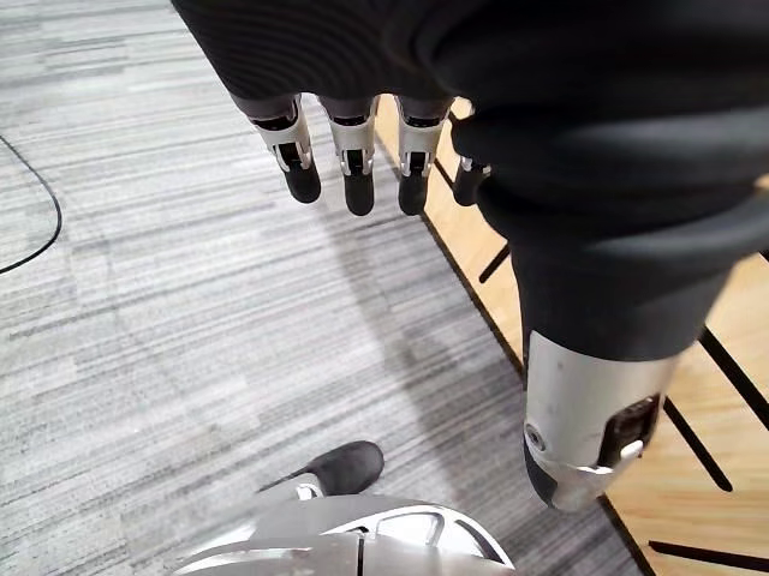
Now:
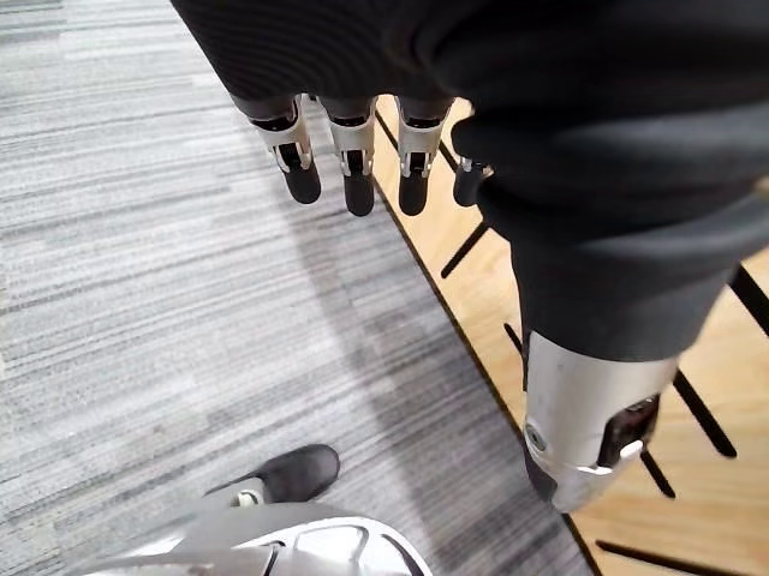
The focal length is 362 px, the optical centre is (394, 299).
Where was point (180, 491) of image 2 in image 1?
[236, 486]
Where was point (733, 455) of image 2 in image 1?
out of view
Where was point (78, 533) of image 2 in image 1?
[143, 525]
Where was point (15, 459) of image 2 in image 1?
[85, 454]
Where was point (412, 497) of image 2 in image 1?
[457, 498]
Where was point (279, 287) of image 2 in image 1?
[322, 294]
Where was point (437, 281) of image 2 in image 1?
[475, 286]
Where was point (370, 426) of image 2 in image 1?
[412, 428]
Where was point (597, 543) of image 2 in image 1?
[650, 544]
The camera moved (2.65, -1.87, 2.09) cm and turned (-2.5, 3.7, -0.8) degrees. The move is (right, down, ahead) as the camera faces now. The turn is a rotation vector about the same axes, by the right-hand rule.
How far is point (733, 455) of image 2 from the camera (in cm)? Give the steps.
Same point in image 1: out of view, so can't triangulate
Depth: about 30.8 cm
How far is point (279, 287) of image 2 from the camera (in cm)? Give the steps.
Same point in image 1: (322, 294)
Lens distortion: small
With the camera's turn undone = (322, 294) rotated by (2.5, -3.7, 0.8) degrees = (297, 277)
Disparity in x = 297 - 279 = 18 px
Pixels from centre = 297 - 394 = -97 px
Depth = (focal length * move right - pixels from centre * move ahead) / disparity = (362 * 2.65 - (-97) * 2.09) / 18 = (959.3 - (-202.73)) / 18 = 1162.03 / 18 = 64.6 cm
